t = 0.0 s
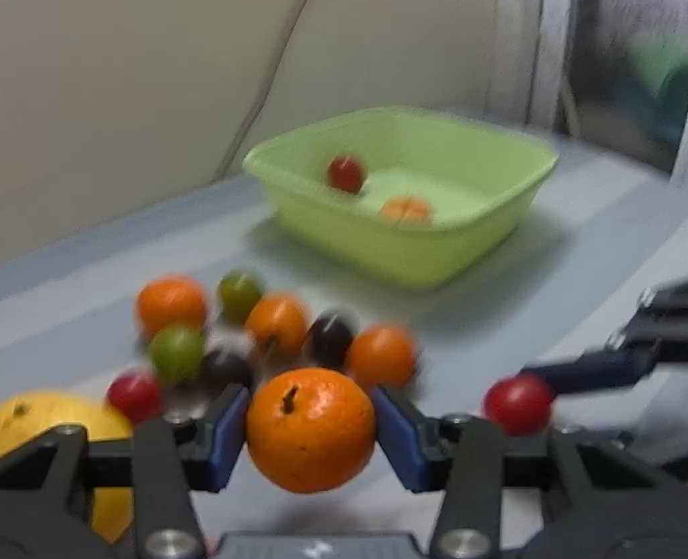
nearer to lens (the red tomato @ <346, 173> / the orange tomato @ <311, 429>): the orange tomato
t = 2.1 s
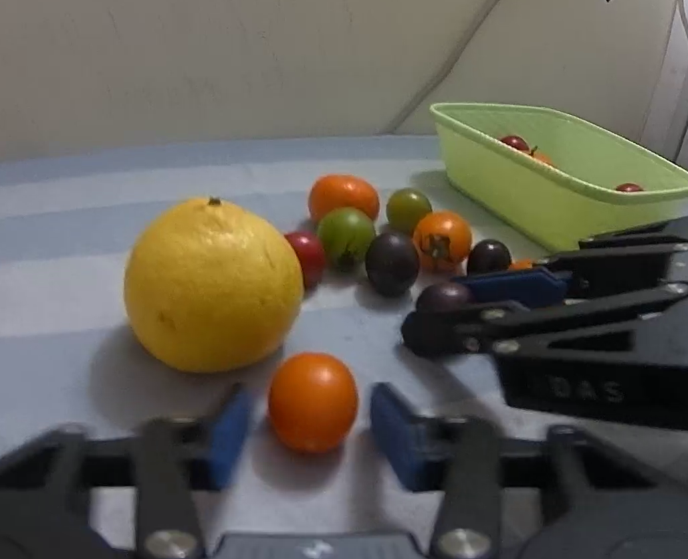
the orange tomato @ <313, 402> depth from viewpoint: 14 centimeters
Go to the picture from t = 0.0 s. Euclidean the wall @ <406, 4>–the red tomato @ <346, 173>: 26 centimeters
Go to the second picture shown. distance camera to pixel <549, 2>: 44 centimeters
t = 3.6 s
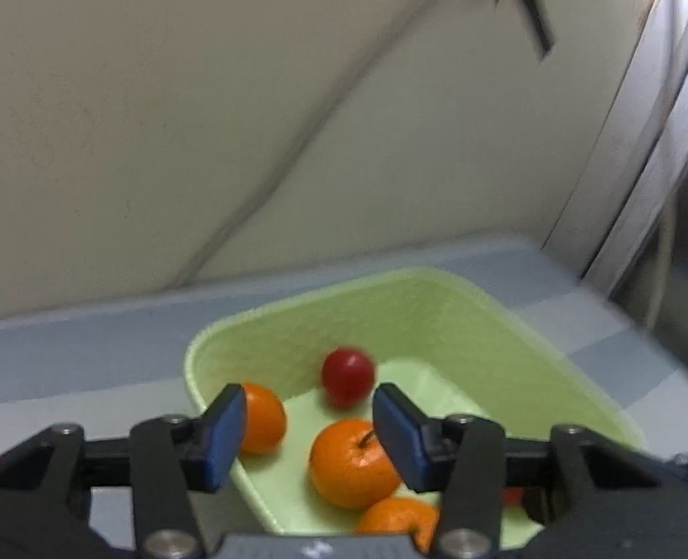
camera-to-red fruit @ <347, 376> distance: 24 centimeters
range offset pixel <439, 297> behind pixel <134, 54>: 8 centimeters
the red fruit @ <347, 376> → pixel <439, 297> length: 8 centimeters
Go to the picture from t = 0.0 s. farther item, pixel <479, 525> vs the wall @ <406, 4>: the wall @ <406, 4>
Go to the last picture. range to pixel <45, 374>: 22 centimeters
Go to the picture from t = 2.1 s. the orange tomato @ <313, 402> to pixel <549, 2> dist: 51 centimeters
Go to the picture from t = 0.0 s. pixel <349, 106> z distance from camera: 51 centimeters
